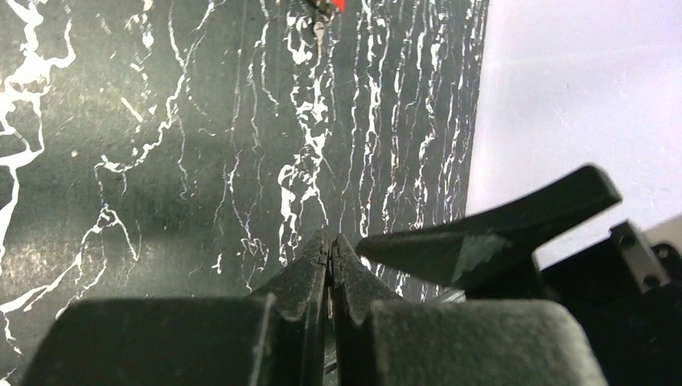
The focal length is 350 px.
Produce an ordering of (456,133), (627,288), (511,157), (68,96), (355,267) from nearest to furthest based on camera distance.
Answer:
(355,267) < (627,288) < (68,96) < (456,133) < (511,157)

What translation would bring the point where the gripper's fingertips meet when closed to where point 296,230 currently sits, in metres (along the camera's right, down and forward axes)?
(-0.035, 0.015, 0.190)

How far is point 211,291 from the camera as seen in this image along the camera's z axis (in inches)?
10.70

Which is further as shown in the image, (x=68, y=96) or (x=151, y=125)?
(x=151, y=125)

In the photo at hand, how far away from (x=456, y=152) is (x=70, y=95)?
606 millimetres

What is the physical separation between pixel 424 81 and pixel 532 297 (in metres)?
0.41

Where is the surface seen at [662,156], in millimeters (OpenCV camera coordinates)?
(556, -68, 583)

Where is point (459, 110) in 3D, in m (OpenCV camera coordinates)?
(0.233, -0.160, 0.647)

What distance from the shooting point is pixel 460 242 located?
174 millimetres

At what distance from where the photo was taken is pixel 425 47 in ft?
1.67

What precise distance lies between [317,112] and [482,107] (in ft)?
1.81

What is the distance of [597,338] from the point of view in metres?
0.14

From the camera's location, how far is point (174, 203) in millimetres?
240

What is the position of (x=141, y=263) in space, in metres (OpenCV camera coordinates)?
(-0.127, 0.044, 0.227)

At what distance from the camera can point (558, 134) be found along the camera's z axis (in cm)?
67.6

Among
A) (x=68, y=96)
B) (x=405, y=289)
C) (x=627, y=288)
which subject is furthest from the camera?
(x=405, y=289)

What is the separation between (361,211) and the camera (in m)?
0.43

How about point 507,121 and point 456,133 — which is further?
point 507,121

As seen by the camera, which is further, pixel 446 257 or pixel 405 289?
pixel 405 289

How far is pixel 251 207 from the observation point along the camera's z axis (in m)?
0.29

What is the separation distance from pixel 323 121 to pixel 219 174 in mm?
130

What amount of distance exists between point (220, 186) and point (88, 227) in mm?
91

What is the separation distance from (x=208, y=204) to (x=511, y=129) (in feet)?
2.23

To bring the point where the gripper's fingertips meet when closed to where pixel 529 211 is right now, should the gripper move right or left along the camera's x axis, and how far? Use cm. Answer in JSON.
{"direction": "right", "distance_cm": 9.7}

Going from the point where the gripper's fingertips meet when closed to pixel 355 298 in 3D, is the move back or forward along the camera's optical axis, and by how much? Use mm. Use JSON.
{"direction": "back", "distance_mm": 72}

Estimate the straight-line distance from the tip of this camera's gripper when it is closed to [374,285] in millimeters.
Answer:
64

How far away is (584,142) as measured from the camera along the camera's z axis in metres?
0.65
